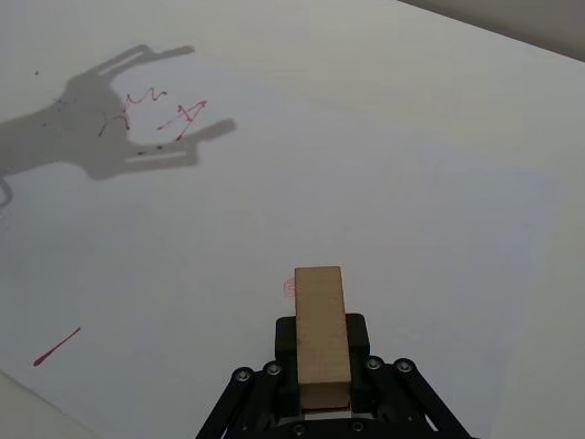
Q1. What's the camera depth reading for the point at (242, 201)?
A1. about 0.216 metres

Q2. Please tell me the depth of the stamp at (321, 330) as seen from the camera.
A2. about 0.153 metres

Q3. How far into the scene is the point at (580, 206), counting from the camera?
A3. about 0.207 metres

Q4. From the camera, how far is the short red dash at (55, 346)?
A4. about 0.183 metres

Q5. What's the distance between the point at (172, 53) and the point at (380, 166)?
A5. about 0.152 metres

